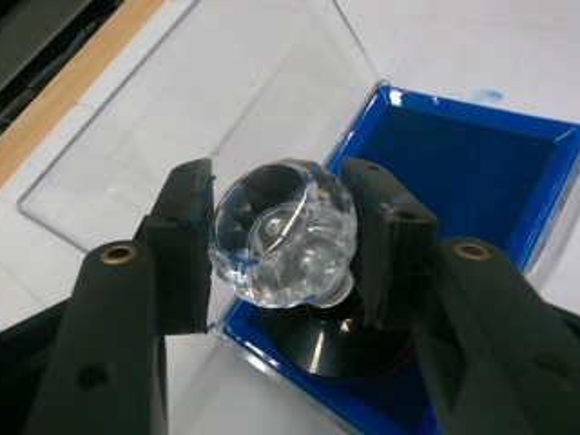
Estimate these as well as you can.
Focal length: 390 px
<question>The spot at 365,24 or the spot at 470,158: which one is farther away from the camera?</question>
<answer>the spot at 365,24</answer>
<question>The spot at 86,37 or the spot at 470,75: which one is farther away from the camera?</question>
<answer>the spot at 86,37</answer>
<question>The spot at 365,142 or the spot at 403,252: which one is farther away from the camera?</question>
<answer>the spot at 365,142</answer>
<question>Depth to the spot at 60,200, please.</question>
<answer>24.0 centimeters</answer>
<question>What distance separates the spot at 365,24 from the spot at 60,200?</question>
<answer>21.7 centimeters</answer>
